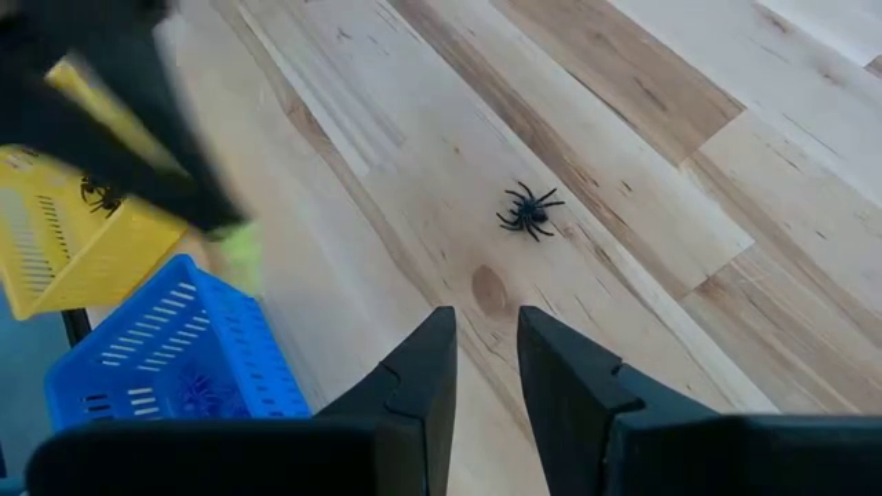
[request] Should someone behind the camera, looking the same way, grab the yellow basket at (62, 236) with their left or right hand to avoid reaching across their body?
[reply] left
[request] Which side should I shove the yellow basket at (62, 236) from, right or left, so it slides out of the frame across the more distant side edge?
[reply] left
